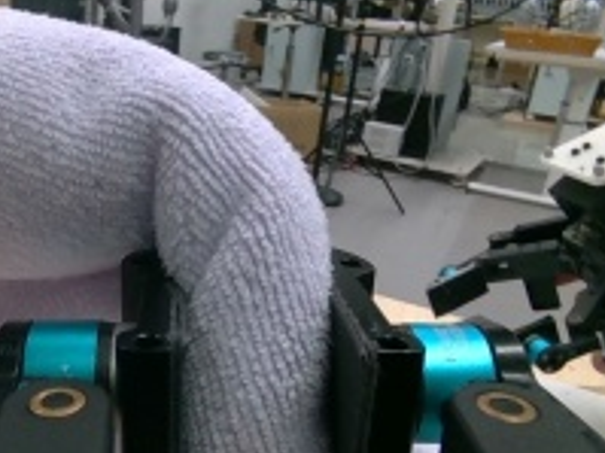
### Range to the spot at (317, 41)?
Somewhere near 156.6 inches.

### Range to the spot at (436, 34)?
Somewhere near 142.7 inches.

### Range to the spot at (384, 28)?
Somewhere near 145.7 inches.

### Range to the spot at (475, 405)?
Somewhere near 2.9 inches.

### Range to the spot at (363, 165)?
Somewhere near 138.4 inches.

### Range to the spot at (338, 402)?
Somewhere near 3.4 inches.

